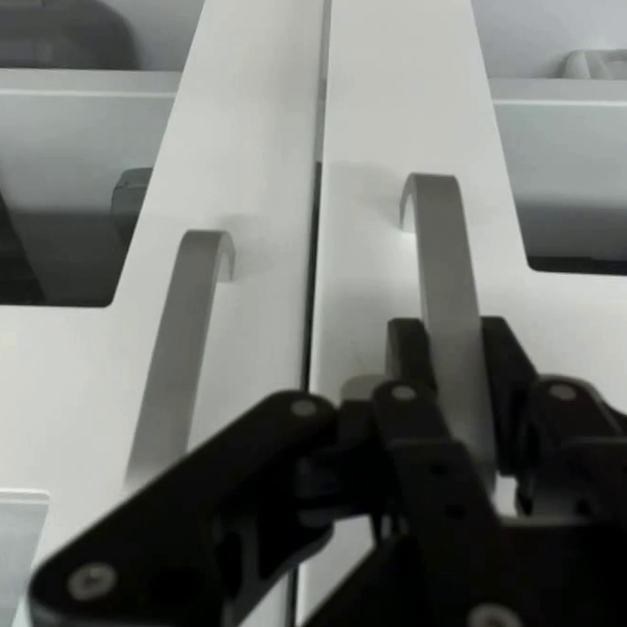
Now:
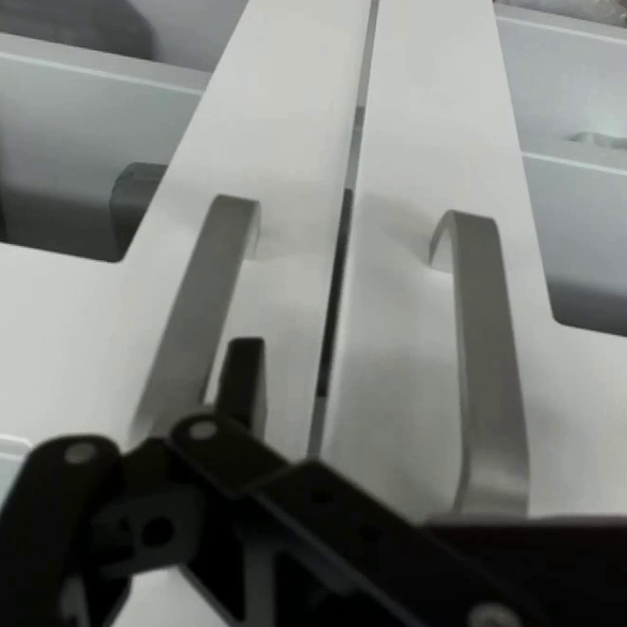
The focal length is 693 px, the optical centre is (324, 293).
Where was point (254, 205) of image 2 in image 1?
[221, 235]
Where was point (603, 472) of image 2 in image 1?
hidden
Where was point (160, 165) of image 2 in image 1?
[151, 169]
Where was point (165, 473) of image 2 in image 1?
on the gripper
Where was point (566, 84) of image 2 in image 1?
[549, 5]
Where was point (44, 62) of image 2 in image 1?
[23, 91]
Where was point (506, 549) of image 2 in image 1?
on the gripper
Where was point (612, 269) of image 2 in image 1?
[608, 197]
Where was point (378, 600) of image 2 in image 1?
on the gripper
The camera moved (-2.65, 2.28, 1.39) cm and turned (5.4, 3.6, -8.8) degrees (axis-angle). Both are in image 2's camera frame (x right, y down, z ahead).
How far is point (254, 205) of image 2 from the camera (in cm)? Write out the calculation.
Match in image 1: (221, 235)
Lens distortion: small
Corrected for the turn = (221, 235) rotated by (-5.4, -3.6, 8.8) degrees = (182, 281)
Shift in y = 281 - 205 = 76 px
Pixels from centre = 281 - 293 = -12 px
Depth = (focal length × move down - pixels from centre × move ahead) / shift = (693 × 2.28 - (-12) × 1.39) / 76 = (1580.04 - (-16.68)) / 76 = 1596.72 / 76 = 21.0 cm
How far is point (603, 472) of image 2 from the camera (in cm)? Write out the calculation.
Match in image 1: hidden, so can't triangulate
Depth ≈ 17.9 cm
